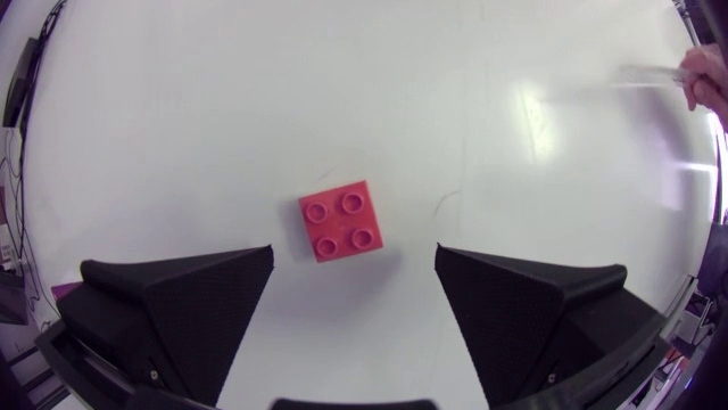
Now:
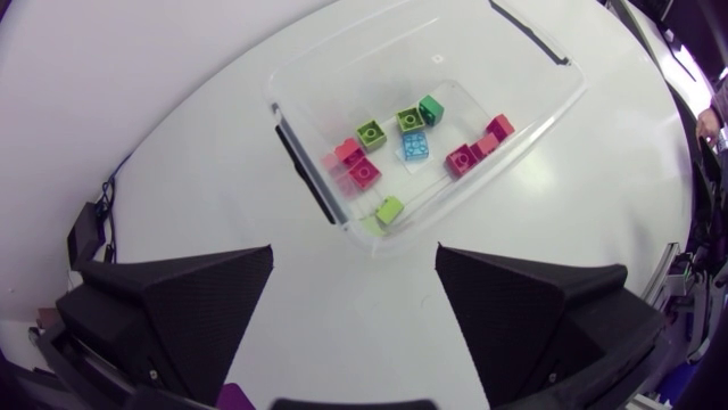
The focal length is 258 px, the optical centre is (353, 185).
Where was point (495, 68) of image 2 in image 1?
out of view
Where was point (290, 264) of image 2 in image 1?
[181, 62]
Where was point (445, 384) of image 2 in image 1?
[420, 392]
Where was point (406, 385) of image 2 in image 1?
[346, 379]
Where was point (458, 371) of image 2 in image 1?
[454, 375]
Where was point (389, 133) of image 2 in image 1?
out of view
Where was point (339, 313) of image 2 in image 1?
[235, 181]
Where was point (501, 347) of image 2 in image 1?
on the gripper
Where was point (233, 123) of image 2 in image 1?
out of view
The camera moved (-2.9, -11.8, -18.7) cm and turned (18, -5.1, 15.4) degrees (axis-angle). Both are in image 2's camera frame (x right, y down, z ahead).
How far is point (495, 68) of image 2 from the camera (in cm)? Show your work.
In image 1: out of view, so can't triangulate
Estimated depth ≈ 31.1 cm
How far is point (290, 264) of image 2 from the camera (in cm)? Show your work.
In image 1: (181, 62)
Lens distortion: too large to triangulate
Estimated depth ≈ 34.6 cm
